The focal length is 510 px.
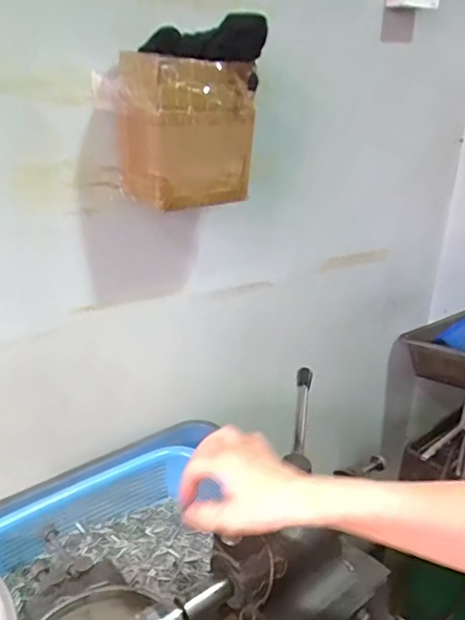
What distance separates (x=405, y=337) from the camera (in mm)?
1296

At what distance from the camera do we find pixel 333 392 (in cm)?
155.7

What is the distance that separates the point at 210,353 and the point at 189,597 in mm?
680

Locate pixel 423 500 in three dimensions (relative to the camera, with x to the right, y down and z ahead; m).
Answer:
(0.140, 0.140, 0.374)

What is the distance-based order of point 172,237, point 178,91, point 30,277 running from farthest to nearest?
point 172,237, point 30,277, point 178,91

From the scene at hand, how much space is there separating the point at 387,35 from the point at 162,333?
2.426ft

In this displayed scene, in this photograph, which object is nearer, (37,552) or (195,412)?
(37,552)

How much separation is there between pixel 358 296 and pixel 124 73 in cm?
91.5

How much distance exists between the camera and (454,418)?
104.8 cm

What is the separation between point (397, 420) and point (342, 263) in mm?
523

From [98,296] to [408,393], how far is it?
3.128ft

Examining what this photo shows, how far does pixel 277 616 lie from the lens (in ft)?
1.614

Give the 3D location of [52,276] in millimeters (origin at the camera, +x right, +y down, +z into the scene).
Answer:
(-253, -46, 719)

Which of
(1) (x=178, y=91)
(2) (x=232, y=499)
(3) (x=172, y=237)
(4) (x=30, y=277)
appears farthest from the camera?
(3) (x=172, y=237)

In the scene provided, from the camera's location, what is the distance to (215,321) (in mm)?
1051

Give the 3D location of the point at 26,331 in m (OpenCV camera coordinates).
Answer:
(-0.297, 0.031, 0.735)

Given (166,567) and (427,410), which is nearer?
(166,567)

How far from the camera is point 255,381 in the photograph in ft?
3.638

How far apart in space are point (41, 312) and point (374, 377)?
1.086 meters

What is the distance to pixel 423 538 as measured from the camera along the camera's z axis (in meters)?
0.377

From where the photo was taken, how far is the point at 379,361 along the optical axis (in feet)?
4.966

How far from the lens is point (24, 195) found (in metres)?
0.649

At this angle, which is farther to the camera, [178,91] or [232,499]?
[178,91]
